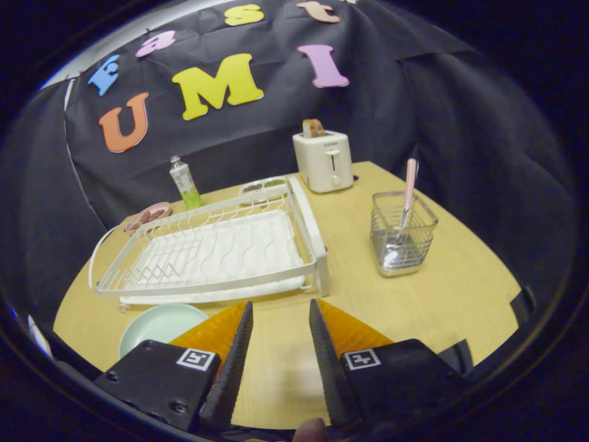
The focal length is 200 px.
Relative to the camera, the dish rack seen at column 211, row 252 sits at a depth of 34.7cm.
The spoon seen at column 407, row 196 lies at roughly 23.3cm from the camera.
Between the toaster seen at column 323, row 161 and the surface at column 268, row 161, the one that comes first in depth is the toaster seen at column 323, row 161.
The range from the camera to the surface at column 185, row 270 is 31.7cm.
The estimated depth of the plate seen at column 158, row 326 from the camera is 19.4cm.
